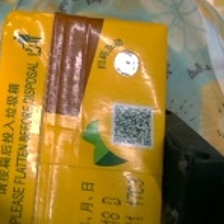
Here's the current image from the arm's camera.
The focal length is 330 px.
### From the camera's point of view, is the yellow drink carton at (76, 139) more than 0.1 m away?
no

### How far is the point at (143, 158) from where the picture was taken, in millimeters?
Its depth is about 77 mm.

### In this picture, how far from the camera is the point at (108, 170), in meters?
0.074 m, roughly.

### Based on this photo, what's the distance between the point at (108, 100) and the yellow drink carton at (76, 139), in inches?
About 0.5 in, straight-line.

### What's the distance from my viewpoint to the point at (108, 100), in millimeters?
Estimated at 77 mm.

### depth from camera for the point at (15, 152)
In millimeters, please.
I'd say 70 mm.

